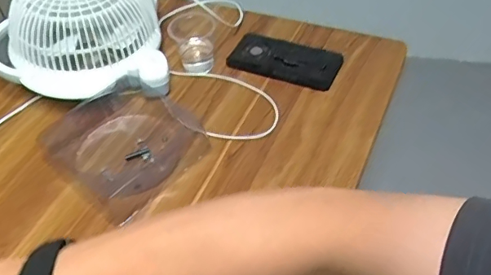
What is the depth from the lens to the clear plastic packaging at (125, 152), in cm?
68.9
